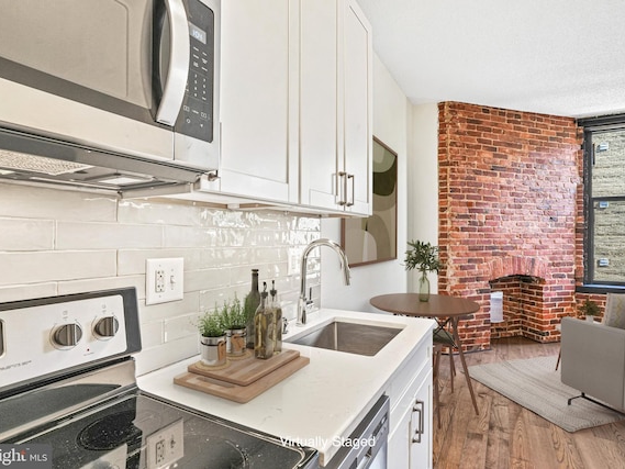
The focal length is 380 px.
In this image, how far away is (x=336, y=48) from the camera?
1522 millimetres

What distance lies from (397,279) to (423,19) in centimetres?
222

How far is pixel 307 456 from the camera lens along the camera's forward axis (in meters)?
0.70

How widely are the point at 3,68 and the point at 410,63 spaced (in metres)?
3.29

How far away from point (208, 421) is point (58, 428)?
0.97 ft

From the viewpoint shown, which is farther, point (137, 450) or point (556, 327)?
point (556, 327)

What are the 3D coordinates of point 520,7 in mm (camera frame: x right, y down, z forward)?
(1323, -1447, 2385)

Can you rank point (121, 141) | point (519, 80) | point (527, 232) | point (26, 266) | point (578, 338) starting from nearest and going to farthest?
point (121, 141) < point (26, 266) < point (578, 338) < point (519, 80) < point (527, 232)

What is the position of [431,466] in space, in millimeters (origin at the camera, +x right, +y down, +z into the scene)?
(549, 1071, 1747)

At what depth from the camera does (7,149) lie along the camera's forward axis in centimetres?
53

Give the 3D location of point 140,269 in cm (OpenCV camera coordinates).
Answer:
(-46, 9, 105)

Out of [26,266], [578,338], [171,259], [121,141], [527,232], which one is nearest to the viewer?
[121,141]

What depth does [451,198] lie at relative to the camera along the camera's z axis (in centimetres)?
411

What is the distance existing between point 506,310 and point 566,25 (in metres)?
3.34

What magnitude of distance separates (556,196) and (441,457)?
3638 mm

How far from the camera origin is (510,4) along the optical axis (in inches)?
93.1

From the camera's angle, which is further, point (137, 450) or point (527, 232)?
point (527, 232)

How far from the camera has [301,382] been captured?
1.04m

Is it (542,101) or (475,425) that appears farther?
(542,101)

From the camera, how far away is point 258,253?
1512mm

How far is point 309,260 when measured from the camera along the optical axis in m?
1.90

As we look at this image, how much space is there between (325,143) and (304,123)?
6.5 inches

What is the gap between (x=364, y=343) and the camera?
5.63ft
